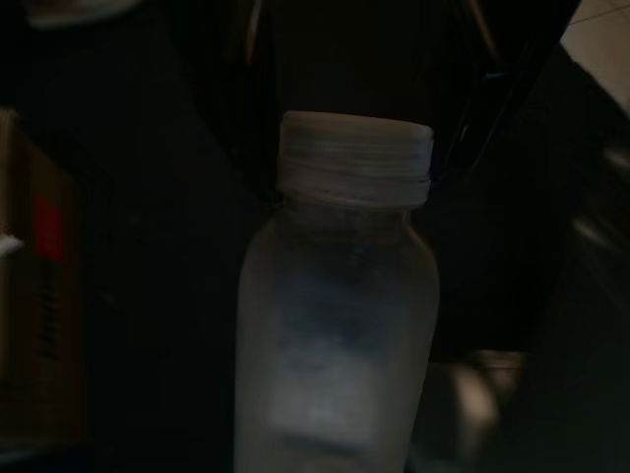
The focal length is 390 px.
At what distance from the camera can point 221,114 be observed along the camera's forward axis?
7.2 centimetres

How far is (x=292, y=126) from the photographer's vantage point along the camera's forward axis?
0.087 meters

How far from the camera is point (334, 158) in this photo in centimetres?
8.4

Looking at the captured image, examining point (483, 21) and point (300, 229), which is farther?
point (300, 229)

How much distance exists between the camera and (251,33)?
0.066 meters

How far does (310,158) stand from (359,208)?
15mm

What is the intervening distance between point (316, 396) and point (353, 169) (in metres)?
0.063

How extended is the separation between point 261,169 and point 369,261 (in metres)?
0.032

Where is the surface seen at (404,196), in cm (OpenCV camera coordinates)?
(1.9, -1.0, 8.6)

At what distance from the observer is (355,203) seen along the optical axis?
8.6 cm

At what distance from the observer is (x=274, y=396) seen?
4.36 inches

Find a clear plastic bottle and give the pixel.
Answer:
(339,297)

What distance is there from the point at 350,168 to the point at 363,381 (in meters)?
0.057

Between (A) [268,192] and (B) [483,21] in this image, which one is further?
(A) [268,192]

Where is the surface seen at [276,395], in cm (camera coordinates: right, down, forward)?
(-1.2, 4.3, 11.0)

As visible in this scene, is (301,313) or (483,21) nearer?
(483,21)

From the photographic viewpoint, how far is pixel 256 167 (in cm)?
8.3

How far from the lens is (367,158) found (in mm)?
83
